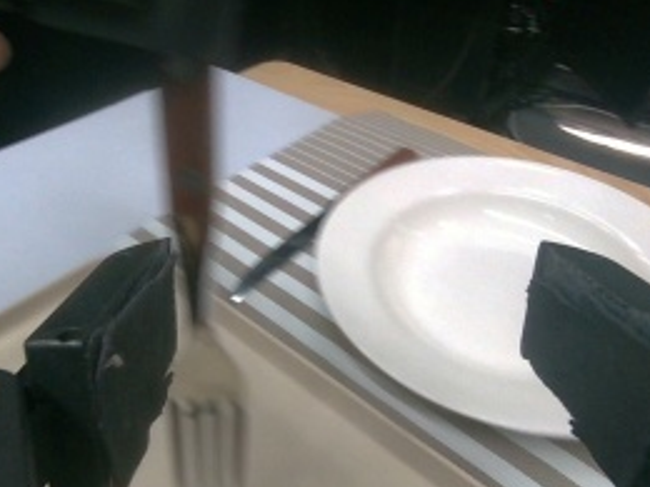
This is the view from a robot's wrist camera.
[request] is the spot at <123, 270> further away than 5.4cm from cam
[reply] yes
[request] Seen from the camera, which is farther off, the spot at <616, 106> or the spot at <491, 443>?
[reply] the spot at <616, 106>
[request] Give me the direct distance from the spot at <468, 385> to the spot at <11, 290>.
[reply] 27cm
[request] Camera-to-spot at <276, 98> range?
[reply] 53cm
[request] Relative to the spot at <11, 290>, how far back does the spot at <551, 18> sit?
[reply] 149cm
